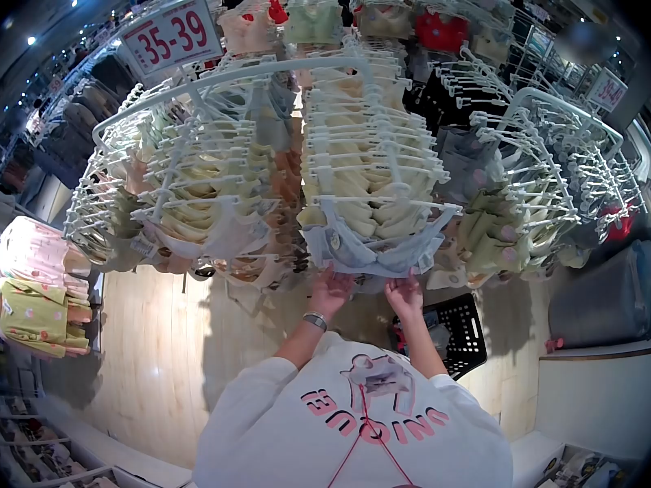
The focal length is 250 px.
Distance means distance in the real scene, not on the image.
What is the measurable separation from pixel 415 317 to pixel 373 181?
1.076 ft

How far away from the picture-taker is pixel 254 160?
58.9cm

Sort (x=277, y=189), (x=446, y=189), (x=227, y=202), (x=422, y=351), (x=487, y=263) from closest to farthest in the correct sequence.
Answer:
(x=227, y=202) < (x=422, y=351) < (x=487, y=263) < (x=446, y=189) < (x=277, y=189)

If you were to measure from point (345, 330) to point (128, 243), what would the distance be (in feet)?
4.136

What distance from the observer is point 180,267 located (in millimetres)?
920

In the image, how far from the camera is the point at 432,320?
1.321 meters

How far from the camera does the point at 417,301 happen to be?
0.553 m

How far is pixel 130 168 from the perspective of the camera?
21.41 inches

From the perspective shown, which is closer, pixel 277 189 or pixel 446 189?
pixel 446 189

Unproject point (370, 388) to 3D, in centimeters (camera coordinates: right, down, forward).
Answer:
(6.9, 21.5, 32.6)

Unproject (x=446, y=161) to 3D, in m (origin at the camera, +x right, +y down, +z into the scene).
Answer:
(0.333, -0.229, 0.607)

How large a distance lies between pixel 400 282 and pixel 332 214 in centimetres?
29.7

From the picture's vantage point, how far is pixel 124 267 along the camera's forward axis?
0.562m

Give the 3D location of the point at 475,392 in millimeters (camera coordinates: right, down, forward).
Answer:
(1002, 959, 1211)

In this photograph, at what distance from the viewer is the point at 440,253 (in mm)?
838

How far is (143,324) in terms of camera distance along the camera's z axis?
147.9 centimetres

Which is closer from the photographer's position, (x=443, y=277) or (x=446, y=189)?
(x=446, y=189)

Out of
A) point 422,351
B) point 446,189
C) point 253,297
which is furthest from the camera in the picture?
point 253,297

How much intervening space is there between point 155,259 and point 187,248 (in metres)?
0.270

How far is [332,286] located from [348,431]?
15.17 inches

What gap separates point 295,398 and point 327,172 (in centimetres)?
37.4

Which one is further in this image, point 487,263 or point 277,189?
point 277,189

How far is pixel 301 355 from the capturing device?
492 mm
